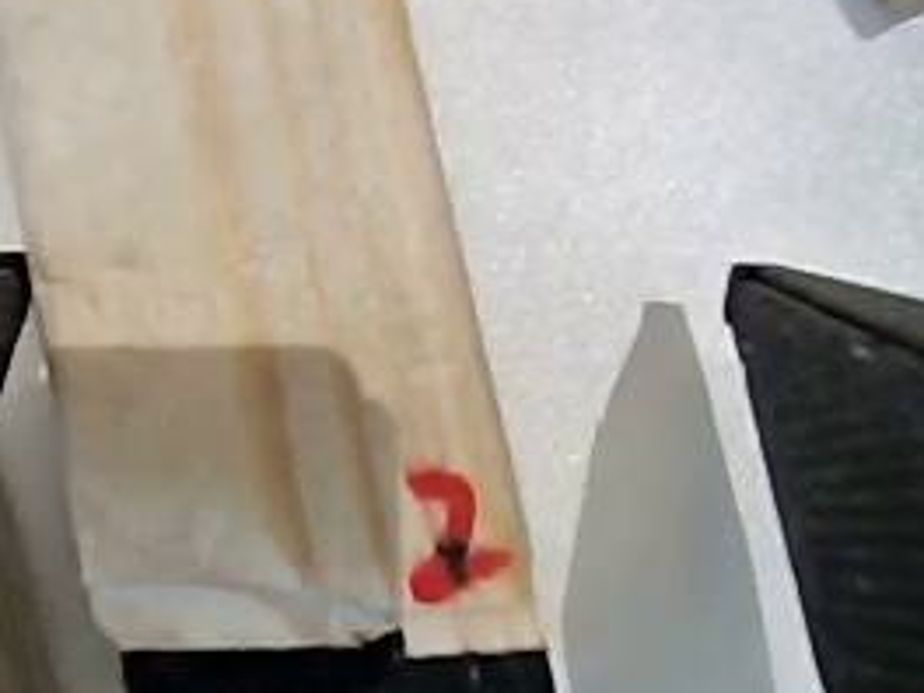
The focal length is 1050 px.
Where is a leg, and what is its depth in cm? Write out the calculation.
Position in the image: (190, 22)
Opposite edges: (24, 206), (428, 120)
Span in pixels = sqrt((428 - 24)**2 + (206 - 120)**2) = 413 px
Actual span ~ 3.8 cm
Distance = focal length * actual span / span in pixels = 1050 * 3.8 / 413 = 9.7 cm
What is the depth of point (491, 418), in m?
0.09
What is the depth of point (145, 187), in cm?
9.6
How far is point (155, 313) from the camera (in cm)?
9.5
